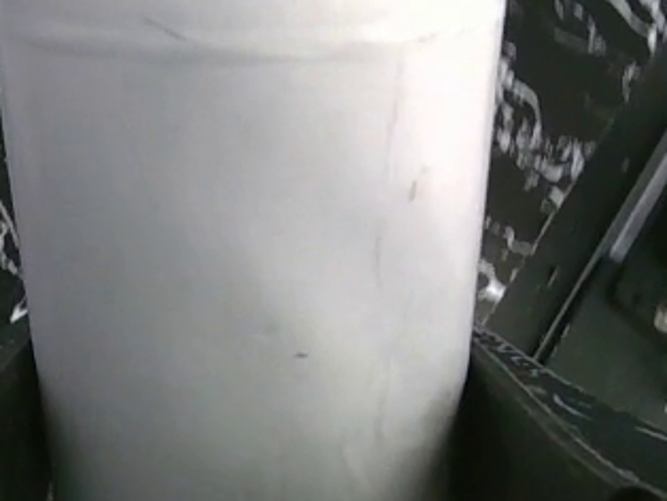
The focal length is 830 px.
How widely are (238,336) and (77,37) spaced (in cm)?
3.7

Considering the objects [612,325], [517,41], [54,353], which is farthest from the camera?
[517,41]

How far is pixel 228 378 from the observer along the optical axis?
0.308ft

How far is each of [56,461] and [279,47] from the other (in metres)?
0.068

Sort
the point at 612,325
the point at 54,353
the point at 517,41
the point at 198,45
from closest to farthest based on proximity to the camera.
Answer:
the point at 198,45, the point at 54,353, the point at 612,325, the point at 517,41

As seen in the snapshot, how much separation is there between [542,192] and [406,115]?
0.471m

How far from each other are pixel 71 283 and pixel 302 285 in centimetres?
2.8

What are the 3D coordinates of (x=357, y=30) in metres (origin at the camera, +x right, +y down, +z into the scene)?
(0.002, -0.022, 0.083)

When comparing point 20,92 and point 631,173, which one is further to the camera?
point 631,173

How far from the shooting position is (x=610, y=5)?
619 millimetres

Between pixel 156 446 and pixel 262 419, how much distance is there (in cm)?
1.4

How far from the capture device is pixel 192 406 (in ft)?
0.313

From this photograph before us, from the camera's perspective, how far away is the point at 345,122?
0.086m

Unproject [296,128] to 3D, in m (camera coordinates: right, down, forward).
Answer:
(-0.004, -0.013, 0.084)

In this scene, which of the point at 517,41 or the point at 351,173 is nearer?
the point at 351,173

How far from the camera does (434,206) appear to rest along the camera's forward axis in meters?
0.098

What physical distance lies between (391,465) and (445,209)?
0.033 meters

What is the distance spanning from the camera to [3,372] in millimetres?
106

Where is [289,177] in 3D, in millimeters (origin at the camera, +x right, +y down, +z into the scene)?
(-5, -8, 86)

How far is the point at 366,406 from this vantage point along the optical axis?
10.1 centimetres

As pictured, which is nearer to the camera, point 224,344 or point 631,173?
point 224,344

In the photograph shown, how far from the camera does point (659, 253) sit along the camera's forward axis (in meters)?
0.547

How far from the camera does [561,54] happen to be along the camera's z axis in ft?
1.925
